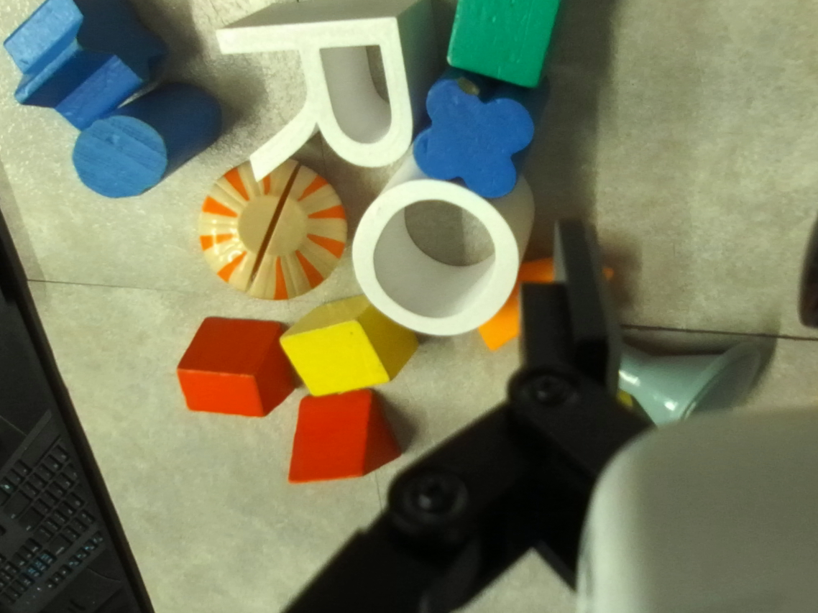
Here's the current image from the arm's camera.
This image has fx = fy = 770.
To place the blue clover-shaped block at column 483, row 110 at the orange toy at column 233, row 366, which direction across the image would it travel, left or right?
Left
If the orange toy were slid to the blue clover-shaped block at column 483, row 110, which way would it move in the image, down or up?
Up
Hey, can you tell me if the blue clover-shaped block at column 483, row 110 is wider than 2 cm?
Yes
